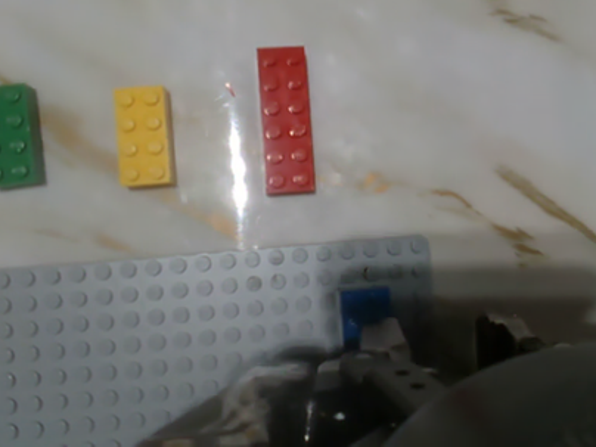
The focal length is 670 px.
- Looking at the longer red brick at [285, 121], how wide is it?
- 0.6 inches
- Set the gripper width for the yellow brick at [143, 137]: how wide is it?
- 0.7 inches
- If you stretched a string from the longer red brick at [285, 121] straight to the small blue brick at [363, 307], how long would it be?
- 2.6 inches
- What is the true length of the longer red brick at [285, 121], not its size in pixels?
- 1.9 inches
